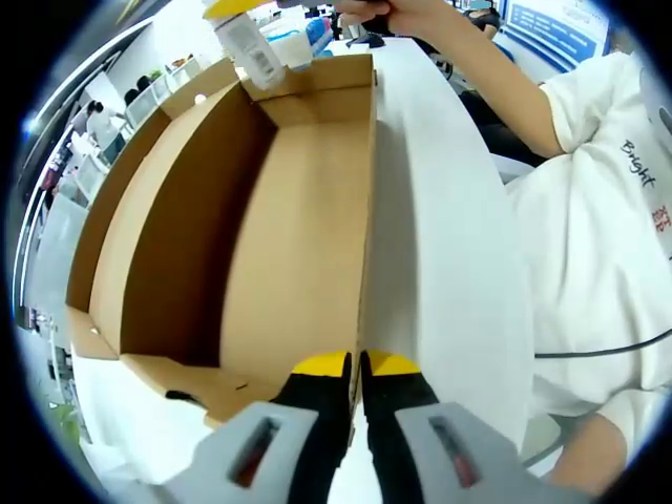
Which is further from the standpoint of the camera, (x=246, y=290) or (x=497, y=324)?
(x=246, y=290)

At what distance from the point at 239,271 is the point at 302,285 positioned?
0.215 ft

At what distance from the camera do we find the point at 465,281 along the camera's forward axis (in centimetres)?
15.9

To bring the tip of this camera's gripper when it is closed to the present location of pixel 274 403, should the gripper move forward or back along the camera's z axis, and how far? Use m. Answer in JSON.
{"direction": "back", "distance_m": 0.064}

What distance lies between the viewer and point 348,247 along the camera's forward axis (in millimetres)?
180

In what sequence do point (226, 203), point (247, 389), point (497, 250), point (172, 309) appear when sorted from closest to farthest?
point (247, 389)
point (172, 309)
point (497, 250)
point (226, 203)

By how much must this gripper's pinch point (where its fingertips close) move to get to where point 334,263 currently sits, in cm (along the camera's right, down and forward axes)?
(-1.1, -4.4, 5.3)

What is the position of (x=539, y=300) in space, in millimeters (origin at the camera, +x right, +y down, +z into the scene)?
(167, 41, 141)

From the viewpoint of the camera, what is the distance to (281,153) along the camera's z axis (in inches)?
9.15

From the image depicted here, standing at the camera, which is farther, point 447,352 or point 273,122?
point 273,122

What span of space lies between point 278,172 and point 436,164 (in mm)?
168

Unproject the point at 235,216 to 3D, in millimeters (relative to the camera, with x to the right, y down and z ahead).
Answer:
(-123, -40, 208)

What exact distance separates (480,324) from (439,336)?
0.117 feet

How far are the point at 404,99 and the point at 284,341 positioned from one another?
1.083ft

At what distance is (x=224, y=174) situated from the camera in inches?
7.49

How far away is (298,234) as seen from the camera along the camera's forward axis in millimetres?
190

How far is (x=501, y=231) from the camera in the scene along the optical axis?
16.9 centimetres

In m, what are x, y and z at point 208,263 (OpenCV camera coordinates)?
(-0.139, 0.008, 0.182)

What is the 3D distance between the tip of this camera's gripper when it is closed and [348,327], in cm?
3.4

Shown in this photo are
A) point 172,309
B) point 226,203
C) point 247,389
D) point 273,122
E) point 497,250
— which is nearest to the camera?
point 247,389

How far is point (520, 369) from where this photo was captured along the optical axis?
126 millimetres

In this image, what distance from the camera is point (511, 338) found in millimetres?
137

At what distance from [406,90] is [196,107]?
0.295 meters

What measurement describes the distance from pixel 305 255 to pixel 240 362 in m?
0.110

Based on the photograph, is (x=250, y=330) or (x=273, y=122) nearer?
(x=250, y=330)

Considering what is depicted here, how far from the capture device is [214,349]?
16.1 centimetres

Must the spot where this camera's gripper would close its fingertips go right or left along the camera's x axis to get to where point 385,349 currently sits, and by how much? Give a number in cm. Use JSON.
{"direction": "right", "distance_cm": 2.7}
